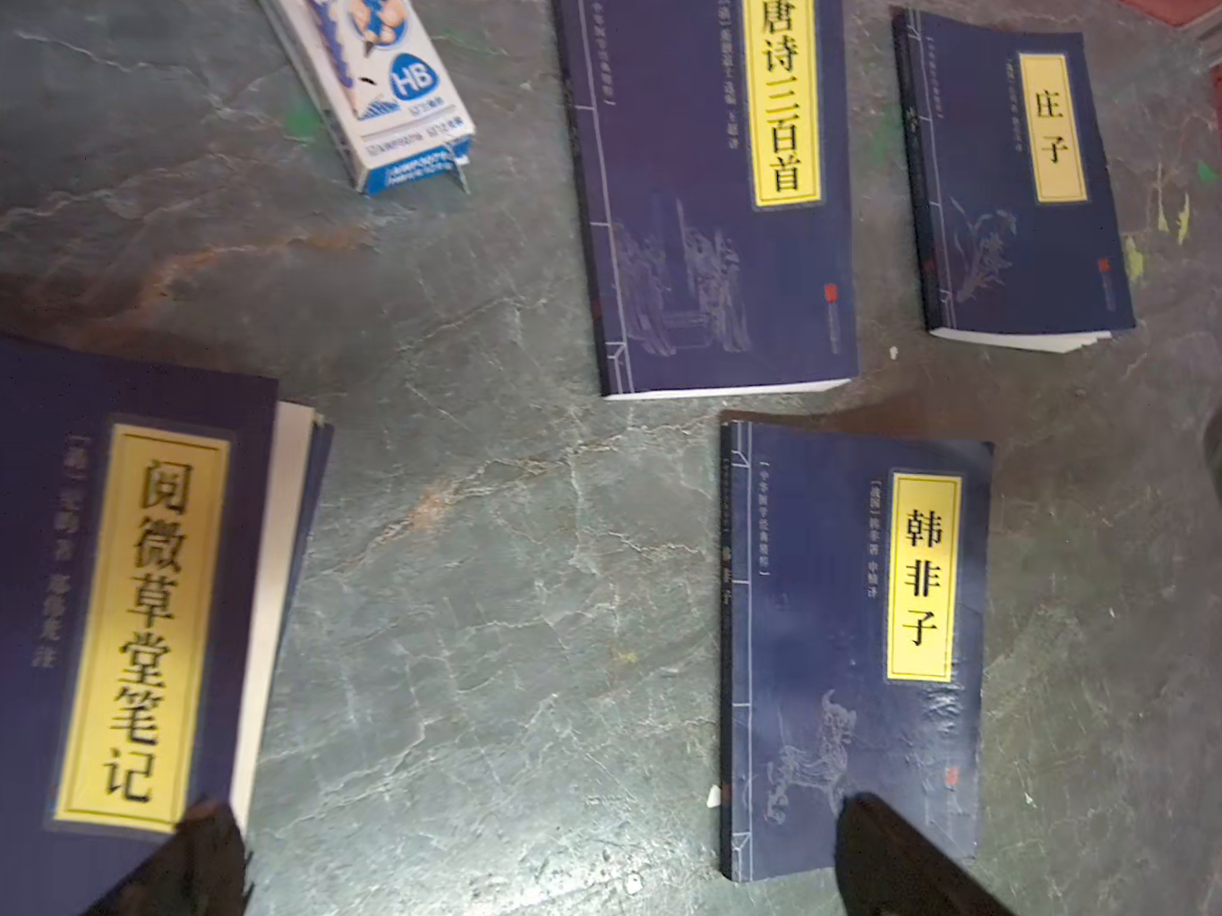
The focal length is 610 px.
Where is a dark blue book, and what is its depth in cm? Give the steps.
Location: (1022, 269)
Endpoints: (998, 29), (1032, 349)
Span in pixels = sqrt((1032 - 998)^2 + (349 - 29)^2) = 322 px
Actual span: about 19.1 cm
Depth = focal length * actual span / span in pixels = 610 * 19.1 / 322 = 36.2 cm
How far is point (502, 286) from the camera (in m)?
0.248
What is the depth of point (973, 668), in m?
0.291
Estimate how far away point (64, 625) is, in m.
0.148
